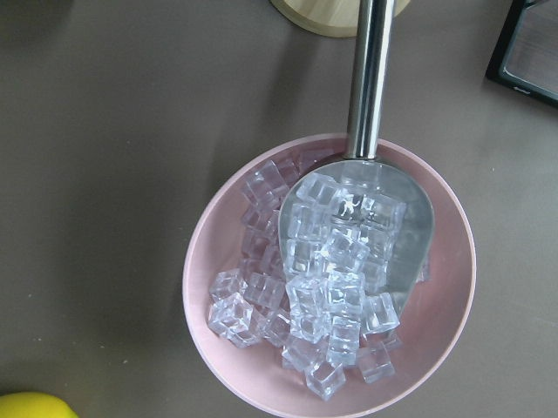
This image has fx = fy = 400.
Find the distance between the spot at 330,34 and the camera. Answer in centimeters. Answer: 33.8 centimeters
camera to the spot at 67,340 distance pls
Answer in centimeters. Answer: 34.8 centimeters
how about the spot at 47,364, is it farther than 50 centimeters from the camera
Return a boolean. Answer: false
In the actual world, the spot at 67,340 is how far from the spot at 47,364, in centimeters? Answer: 2.7 centimeters
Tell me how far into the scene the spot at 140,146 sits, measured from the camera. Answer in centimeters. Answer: 33.4 centimeters
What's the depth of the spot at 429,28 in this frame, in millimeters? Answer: 352 millimeters
